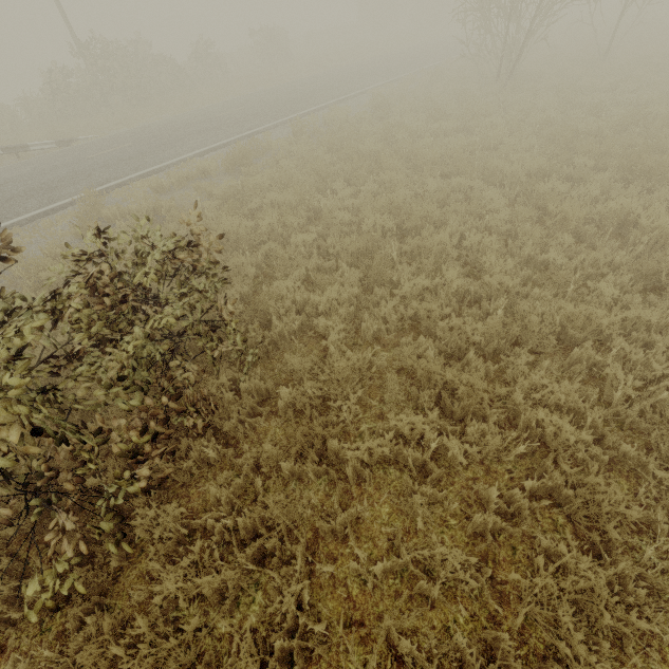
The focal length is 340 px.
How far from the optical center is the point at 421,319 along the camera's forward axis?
5.18m

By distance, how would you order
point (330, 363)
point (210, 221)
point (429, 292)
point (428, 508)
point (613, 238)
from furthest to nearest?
point (210, 221), point (613, 238), point (429, 292), point (330, 363), point (428, 508)

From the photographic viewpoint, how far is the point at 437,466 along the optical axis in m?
3.64

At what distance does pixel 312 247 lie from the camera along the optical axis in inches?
259

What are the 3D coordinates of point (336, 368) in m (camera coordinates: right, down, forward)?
(0.02, 0.38, 3.79)

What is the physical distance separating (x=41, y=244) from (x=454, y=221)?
31.9 feet

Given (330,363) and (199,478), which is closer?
(199,478)

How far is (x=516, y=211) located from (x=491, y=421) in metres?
4.63

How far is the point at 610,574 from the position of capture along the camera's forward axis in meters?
2.57

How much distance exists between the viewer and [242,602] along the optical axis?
9.76 feet

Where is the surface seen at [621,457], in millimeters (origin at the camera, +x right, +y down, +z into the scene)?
(2937, 1251, 3462)

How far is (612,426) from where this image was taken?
12.3 feet

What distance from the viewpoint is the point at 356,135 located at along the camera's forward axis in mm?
11160

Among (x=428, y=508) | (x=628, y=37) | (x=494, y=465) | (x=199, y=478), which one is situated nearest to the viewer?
(x=428, y=508)

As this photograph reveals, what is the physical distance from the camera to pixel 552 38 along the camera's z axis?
22496 millimetres

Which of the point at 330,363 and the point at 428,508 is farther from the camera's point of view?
the point at 330,363

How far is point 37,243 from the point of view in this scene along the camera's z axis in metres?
8.38

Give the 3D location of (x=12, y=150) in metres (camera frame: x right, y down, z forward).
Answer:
(-13.54, -7.73, 14.18)

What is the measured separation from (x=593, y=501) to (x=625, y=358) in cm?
202

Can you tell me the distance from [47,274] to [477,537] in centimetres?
819

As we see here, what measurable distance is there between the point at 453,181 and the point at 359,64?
2133 cm

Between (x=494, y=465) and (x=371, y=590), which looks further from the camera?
(x=494, y=465)
